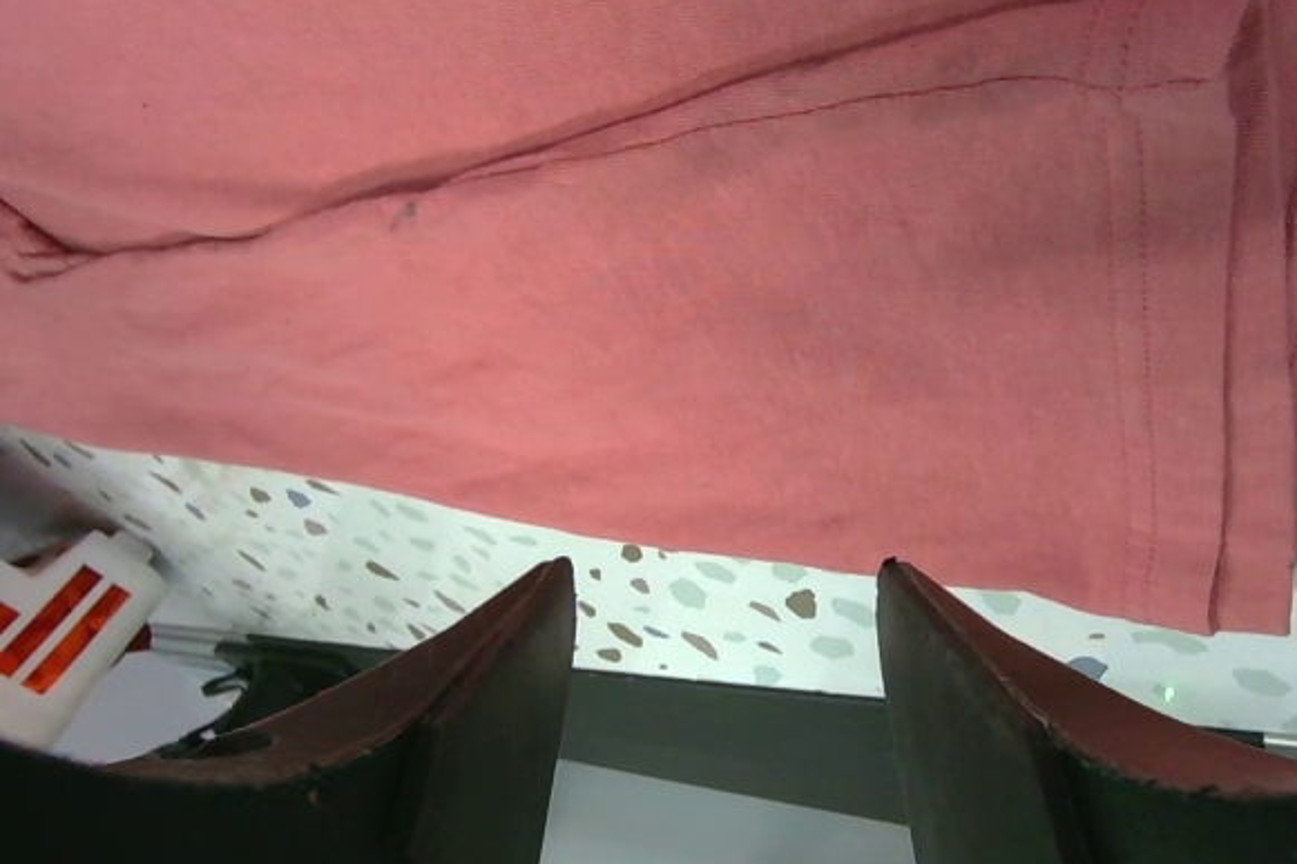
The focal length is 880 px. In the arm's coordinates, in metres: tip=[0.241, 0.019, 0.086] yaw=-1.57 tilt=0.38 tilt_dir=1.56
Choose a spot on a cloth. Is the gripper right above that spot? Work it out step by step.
Cloth: pixel (969, 248)
Where the gripper would land: (856, 297)
Offset right in the picture: about 0.022 m
Offset up in the picture: about 0.019 m
Picture right, in the arm's axes = (cos(yaw), sin(yaw)) = (cos(-1.57), sin(-1.57)) = (0.001, -1.000)
Picture up, in the arm's axes = (-sin(yaw), cos(yaw)) = (1.000, 0.001)
Move = offset right * picture right + offset up * picture up = 0.022 * (0.001, -1.000) + 0.019 * (1.000, 0.001) = (0.019, -0.022) m
Goal = tip + move = (0.241, 0.019) + (0.019, -0.022) = (0.260, -0.003) m
Length of the move = sqrt(0.019^2 + (-0.022)^2) = 0.029 m
Lined up (within 0.02 m)? 0.029 >= 0.02, so no
